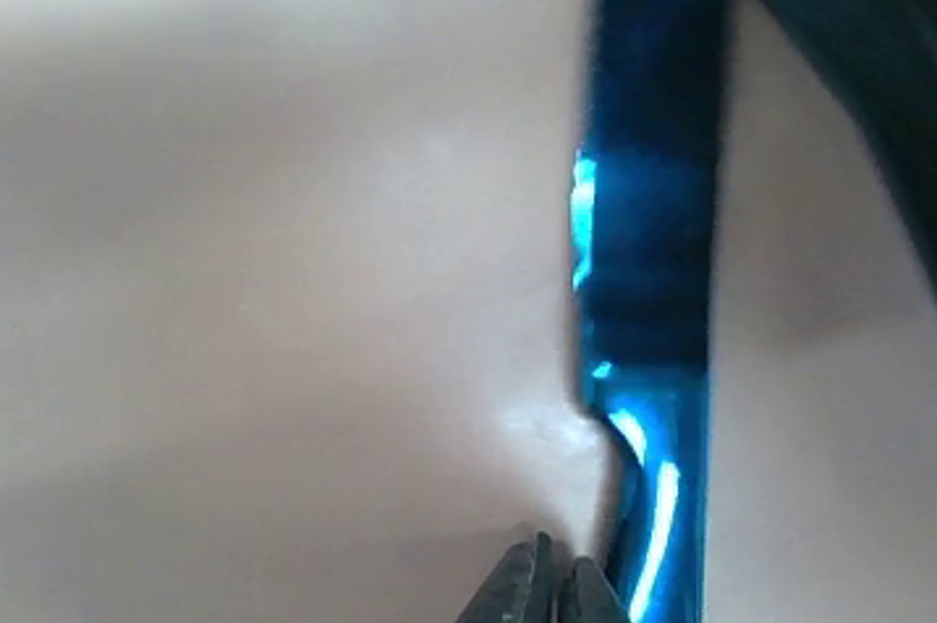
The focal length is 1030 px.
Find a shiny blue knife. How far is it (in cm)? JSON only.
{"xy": [645, 171], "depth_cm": 13.9}
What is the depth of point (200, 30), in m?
0.12
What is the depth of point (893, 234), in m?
0.15
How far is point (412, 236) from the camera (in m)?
0.13
